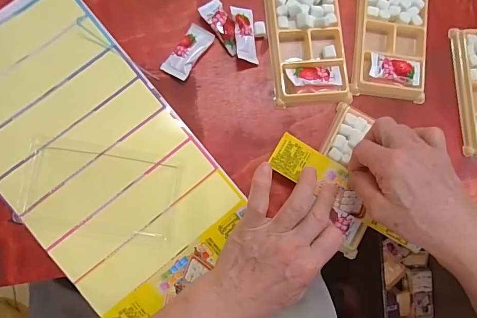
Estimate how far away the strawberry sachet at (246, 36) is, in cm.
36.0
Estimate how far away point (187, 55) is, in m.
0.35
